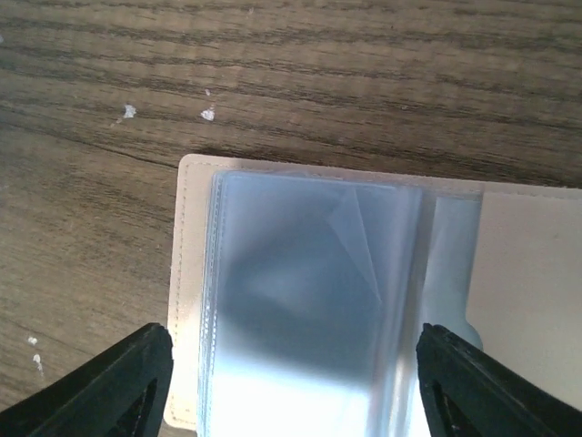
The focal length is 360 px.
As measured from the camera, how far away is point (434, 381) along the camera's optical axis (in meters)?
0.090

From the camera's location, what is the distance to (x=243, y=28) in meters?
0.125

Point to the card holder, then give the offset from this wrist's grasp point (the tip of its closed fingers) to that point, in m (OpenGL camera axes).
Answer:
[318, 291], offset (0.007, 0.012, -0.014)

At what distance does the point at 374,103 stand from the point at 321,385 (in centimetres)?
9.3

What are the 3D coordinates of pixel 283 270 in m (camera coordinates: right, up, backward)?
(-0.002, -0.016, -0.110)

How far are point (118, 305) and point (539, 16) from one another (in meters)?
0.178

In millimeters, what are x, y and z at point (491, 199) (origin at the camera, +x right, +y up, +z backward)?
(63, 6, -110)

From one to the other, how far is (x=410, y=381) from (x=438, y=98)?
91mm

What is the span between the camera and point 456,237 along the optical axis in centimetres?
11.0

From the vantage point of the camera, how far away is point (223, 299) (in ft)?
0.377

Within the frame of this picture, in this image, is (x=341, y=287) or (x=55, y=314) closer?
(x=341, y=287)

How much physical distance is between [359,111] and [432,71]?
26 mm

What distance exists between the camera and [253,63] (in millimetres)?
125

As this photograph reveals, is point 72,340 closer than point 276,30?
No

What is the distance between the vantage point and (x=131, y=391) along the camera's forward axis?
0.079 meters

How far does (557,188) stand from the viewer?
0.353 ft

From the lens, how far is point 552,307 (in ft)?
0.347
